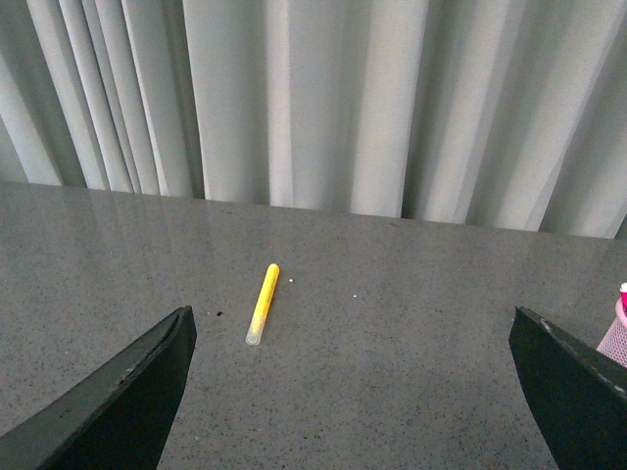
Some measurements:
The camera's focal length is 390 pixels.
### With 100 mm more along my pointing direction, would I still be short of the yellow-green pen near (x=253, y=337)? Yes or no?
Yes.

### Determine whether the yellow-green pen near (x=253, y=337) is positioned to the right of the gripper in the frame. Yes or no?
No.

